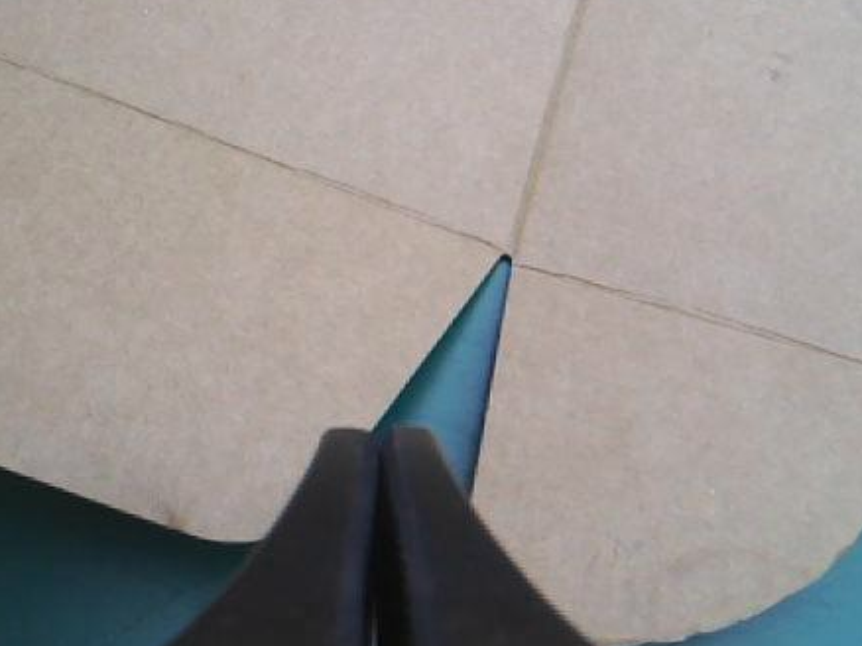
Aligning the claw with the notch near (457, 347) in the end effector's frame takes 20 millimeters right and 34 millimeters down.
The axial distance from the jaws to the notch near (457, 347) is 108 millimeters.
